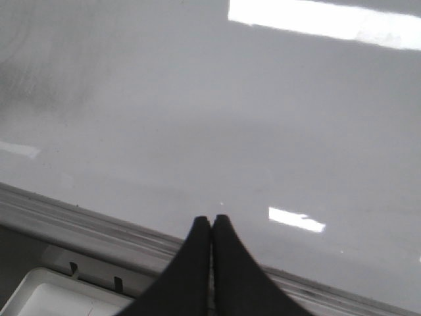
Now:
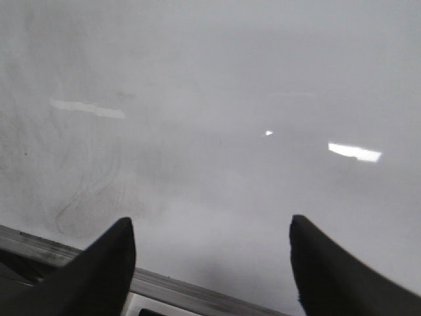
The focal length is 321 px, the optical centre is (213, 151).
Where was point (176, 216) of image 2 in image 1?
[104, 110]
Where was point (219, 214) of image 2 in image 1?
[169, 106]
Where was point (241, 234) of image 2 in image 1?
[200, 136]
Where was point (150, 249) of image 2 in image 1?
[54, 160]
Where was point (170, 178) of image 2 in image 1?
[102, 52]
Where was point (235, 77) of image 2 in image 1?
out of view
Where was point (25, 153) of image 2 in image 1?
out of view
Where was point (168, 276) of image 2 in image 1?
[76, 204]
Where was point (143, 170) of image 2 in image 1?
[63, 40]
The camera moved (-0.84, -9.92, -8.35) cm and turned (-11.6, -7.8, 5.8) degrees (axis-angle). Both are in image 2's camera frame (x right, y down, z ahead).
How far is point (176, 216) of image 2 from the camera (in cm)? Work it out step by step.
Same point in image 1: (104, 110)
Lens distortion: small
Without the rotation = (104, 110) rotated by (11.6, 7.8, -5.8) degrees = (140, 54)
Disparity in y = 54 - 216 = -162 px
Pixels from centre = 54 - 151 = -97 px
Depth = (focal length * move down - pixels from centre * move ahead) / disparity = (321 * (-9.92) - (-97) * (-8.35)) / (-162) = (-3184.32 - 809.95) / (-162) = -3994.27 / (-162) = 24.7 cm
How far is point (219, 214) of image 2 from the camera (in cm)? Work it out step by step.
Same point in image 1: (169, 106)
Lens distortion: small
Without the rotation = (169, 106) rotated by (11.6, 7.8, -5.8) degrees = (204, 40)
Disparity in y = 40 - 214 = -174 px
Pixels from centre = 40 - 151 = -111 px
Depth = (focal length * move down - pixels from centre * move ahead) / disparity = (321 * (-9.92) - (-111) * (-8.35)) / (-174) = (-3184.32 - 926.85) / (-174) = -4111.17 / (-174) = 23.6 cm
